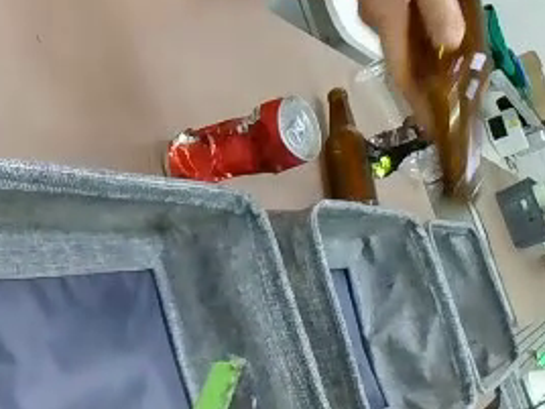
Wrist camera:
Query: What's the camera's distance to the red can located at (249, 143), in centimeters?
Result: 55.1
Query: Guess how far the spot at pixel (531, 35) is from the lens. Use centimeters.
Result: 344.2
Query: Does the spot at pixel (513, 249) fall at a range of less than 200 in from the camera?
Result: yes
